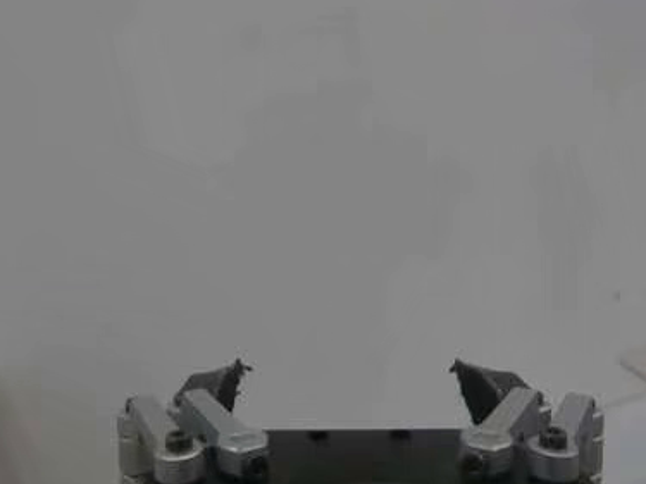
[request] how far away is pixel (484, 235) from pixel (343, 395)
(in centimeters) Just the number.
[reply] 25.3
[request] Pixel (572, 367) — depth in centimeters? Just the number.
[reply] 68.9
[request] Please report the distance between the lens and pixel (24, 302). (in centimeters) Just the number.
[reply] 64.4
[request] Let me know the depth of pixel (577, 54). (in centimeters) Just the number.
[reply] 64.2
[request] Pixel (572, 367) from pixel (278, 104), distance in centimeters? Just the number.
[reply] 47.2
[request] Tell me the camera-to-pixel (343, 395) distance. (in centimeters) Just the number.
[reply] 67.7
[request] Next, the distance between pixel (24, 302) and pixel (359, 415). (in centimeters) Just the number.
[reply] 41.2
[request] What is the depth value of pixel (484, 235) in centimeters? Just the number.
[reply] 66.4
